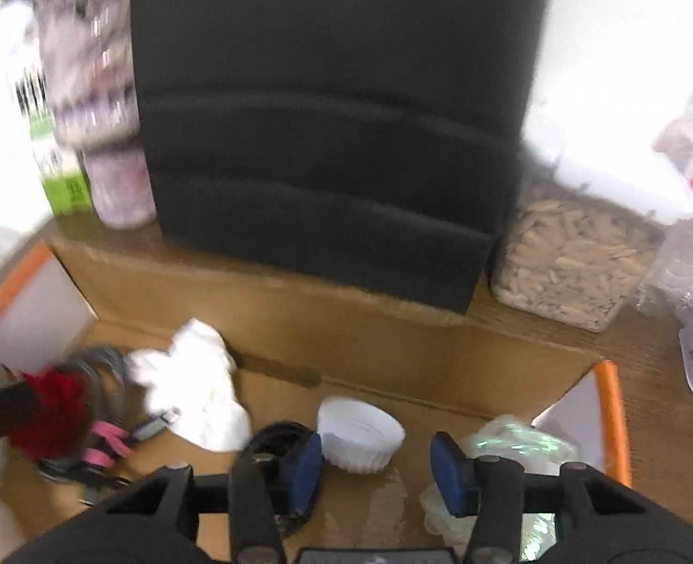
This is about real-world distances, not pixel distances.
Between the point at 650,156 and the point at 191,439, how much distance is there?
0.337 m

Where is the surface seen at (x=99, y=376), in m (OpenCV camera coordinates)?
(-0.149, 0.049, 0.200)

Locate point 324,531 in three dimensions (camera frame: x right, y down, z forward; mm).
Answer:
(-12, 114, 158)

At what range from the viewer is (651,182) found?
0.564 feet

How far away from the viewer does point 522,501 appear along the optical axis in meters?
0.066

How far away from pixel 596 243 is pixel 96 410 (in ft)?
0.990

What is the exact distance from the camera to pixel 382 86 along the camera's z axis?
0.189m

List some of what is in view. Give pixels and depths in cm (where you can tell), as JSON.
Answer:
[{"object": "clear plastic wrapper", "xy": [514, 441]}, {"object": "white paper cup", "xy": [360, 435]}, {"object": "box", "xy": [269, 302], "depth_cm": 18.7}]

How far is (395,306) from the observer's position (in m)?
0.167

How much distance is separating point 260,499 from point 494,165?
187mm

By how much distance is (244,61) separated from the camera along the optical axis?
20.3 cm

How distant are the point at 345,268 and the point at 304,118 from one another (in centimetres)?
10.8

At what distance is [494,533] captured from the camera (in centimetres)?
5.5

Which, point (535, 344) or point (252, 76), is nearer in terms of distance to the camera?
point (535, 344)

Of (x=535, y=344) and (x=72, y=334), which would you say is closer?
(x=535, y=344)

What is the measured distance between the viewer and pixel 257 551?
52 mm

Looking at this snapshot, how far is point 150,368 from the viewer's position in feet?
0.686

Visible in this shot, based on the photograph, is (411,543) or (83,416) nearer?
(411,543)
